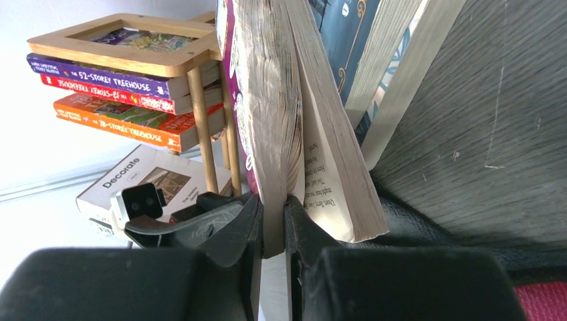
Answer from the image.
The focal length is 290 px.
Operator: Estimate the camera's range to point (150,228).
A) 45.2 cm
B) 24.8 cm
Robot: B)
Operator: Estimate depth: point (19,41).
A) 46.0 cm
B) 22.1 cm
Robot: A)
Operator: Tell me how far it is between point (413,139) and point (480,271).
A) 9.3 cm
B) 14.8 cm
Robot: B)
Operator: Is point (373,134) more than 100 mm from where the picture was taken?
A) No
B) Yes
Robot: B)
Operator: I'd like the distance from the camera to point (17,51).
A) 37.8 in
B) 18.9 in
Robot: B)
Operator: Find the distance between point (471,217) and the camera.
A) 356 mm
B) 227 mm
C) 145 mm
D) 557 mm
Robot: C)
